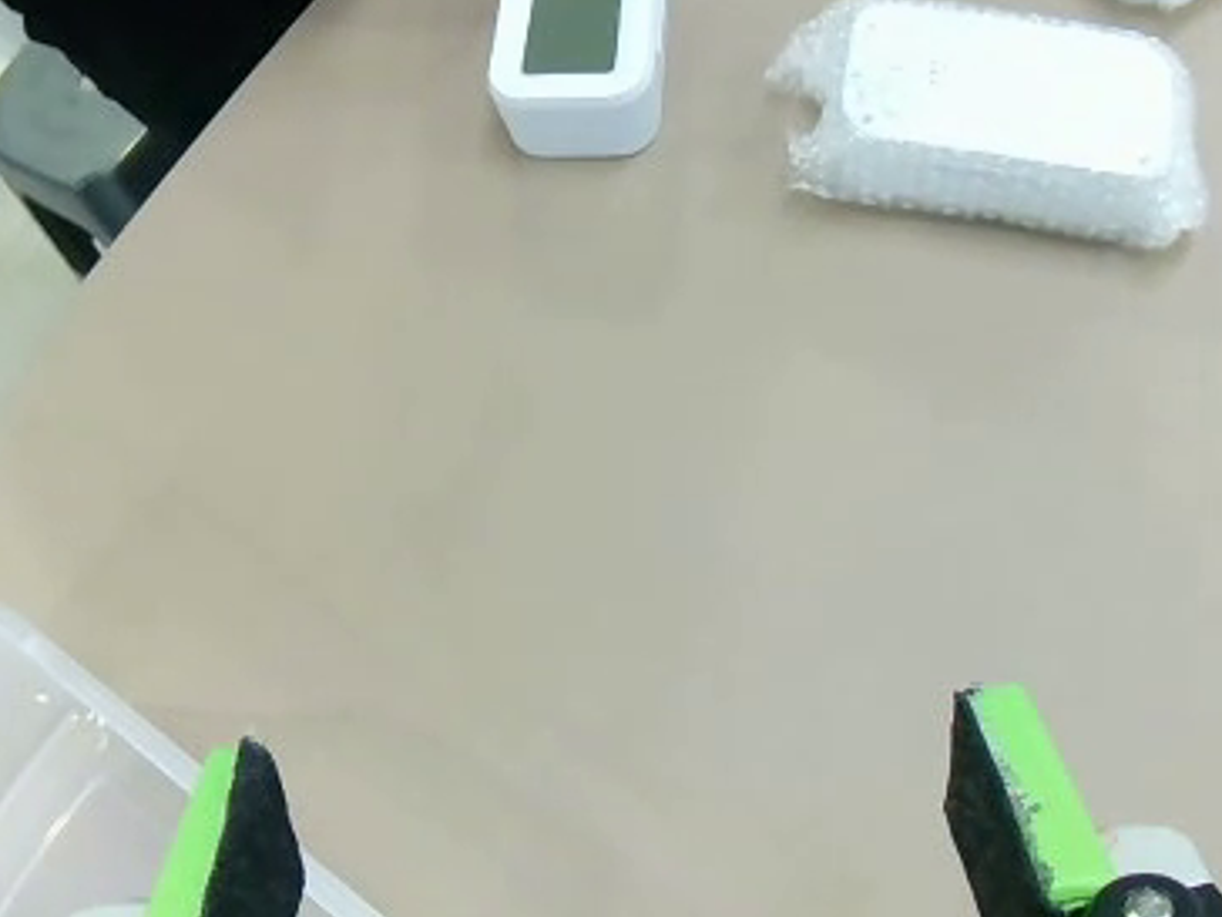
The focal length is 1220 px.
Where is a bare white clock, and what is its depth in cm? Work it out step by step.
Pixel: (585, 5)
Edges: (501, 7), (665, 18)
Span in pixels = sqrt((665 - 501)^2 + (18 - 7)^2) = 164 px
Actual span: about 7.3 cm
Distance from the camera = focal length * actual span / span in pixels = 1220 * 7.3 / 164 = 54.3 cm
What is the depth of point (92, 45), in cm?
68.3
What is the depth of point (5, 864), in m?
0.460
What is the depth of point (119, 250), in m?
0.563
